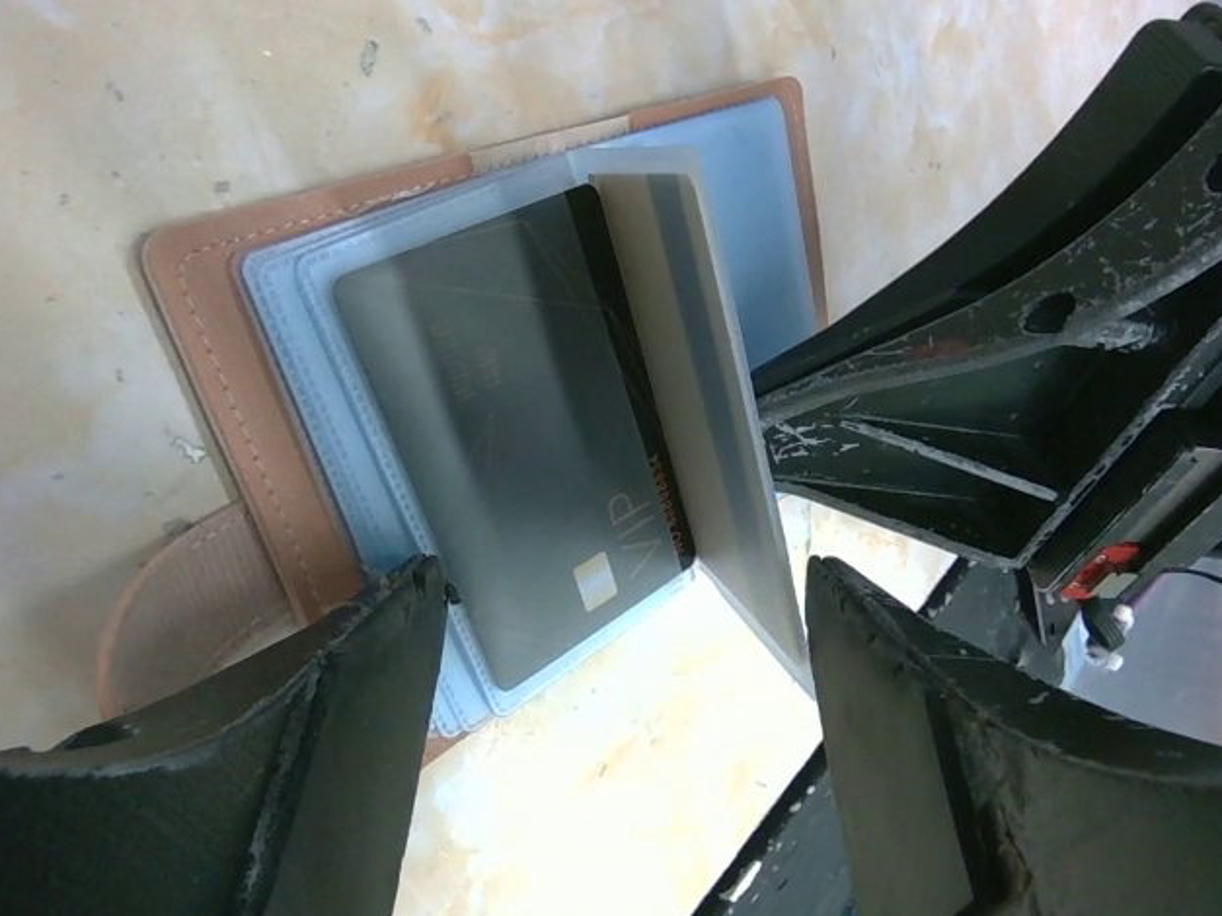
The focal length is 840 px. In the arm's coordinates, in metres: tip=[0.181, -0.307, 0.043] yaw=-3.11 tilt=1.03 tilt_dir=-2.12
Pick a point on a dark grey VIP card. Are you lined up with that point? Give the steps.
Dark grey VIP card: at (525, 431)
Spot straight below the gripper: (537, 558)
Gap right in the picture ~ -0.003 m
Gap up in the picture ~ 0.025 m
Picture right, in the arm's axes = (cos(yaw), sin(yaw)) = (cos(-3.11), sin(-3.11)) = (-1.000, -0.032)
Picture up, in the arm's axes = (-sin(yaw), cos(yaw)) = (0.032, -1.000)
Move = gap right * picture right + gap up * picture up = -0.003 * (-1.000, -0.032) + 0.025 * (0.032, -1.000) = (0.004, -0.025) m
Target = tip + move = (0.181, -0.307) + (0.004, -0.025) = (0.185, -0.332) m
Distance to move = sqrt(0.004**2 + (-0.025)**2) = 0.025 m
Lined up (within 0.02 m)? 0.025 >= 0.02, so no
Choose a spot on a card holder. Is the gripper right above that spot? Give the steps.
Card holder: at (219, 332)
Spot straight below the gripper: (537, 558)
Gap right in the picture ~ -0.057 m
Gap up in the picture ~ 0.041 m
Picture right, in the arm's axes = (cos(yaw), sin(yaw)) = (cos(-3.11), sin(-3.11)) = (-1.000, -0.032)
Picture up, in the arm's axes = (-sin(yaw), cos(yaw)) = (0.032, -1.000)
Move = gap right * picture right + gap up * picture up = -0.057 * (-1.000, -0.032) + 0.041 * (0.032, -1.000) = (0.058, -0.039) m
Target = tip + move = (0.181, -0.307) + (0.058, -0.039) = (0.239, -0.346) m
Distance to move = sqrt(0.058**2 + (-0.039)**2) = 0.070 m
Lined up (within 0.02 m)? 0.070 >= 0.02, so no
